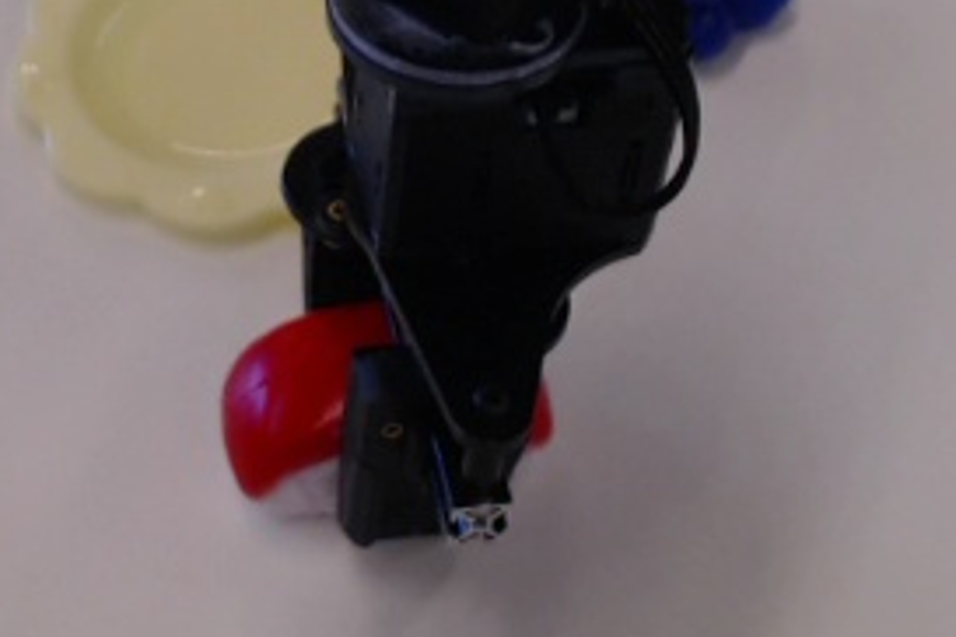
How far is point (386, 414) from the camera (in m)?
0.342
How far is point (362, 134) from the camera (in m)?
0.352
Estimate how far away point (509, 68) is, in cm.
31.4
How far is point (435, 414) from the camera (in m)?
0.344
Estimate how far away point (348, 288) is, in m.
0.402
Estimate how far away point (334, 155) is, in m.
0.383
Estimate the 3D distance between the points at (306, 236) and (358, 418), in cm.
5.0
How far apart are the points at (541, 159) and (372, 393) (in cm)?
4.8
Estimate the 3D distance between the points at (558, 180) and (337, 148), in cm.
5.7
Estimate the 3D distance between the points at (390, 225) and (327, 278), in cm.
6.0
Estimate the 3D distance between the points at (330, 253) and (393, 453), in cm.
5.4
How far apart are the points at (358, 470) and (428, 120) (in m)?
0.073
